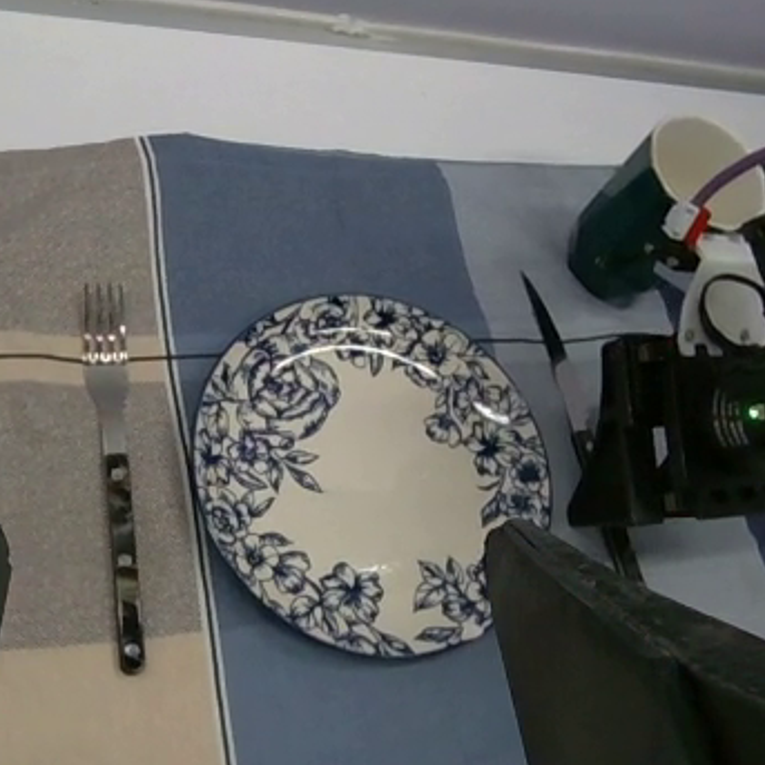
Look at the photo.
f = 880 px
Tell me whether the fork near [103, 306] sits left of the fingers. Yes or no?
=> Yes.
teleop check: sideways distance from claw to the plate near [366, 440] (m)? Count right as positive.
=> +0.057
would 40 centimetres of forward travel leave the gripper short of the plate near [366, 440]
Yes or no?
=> No.
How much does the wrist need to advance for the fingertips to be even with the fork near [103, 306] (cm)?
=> 28.8
